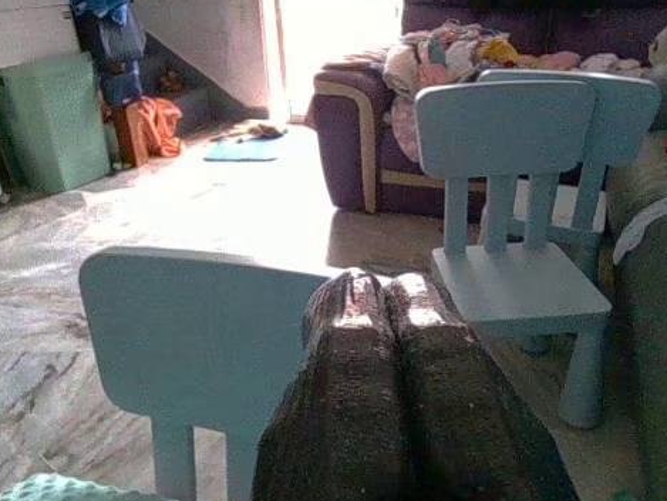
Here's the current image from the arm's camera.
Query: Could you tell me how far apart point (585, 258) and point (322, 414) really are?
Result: 141.8 centimetres.
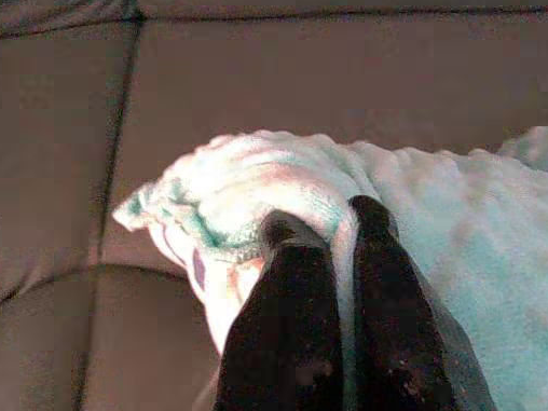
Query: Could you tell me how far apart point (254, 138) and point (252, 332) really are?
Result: 8.7 centimetres.
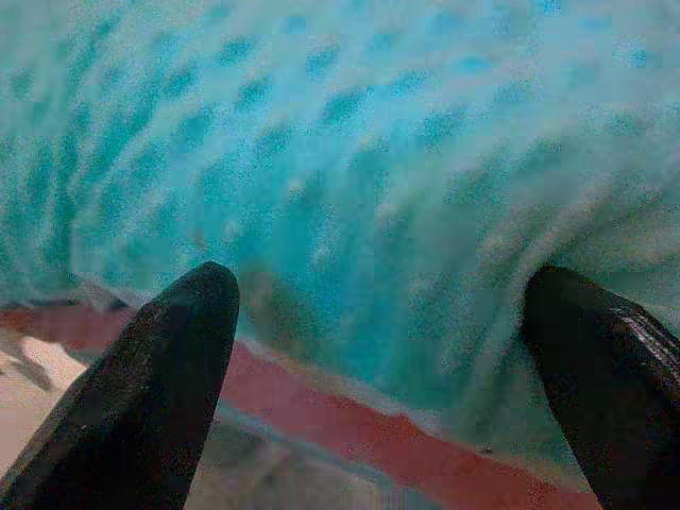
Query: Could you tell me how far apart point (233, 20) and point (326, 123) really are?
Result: 4.5 centimetres.
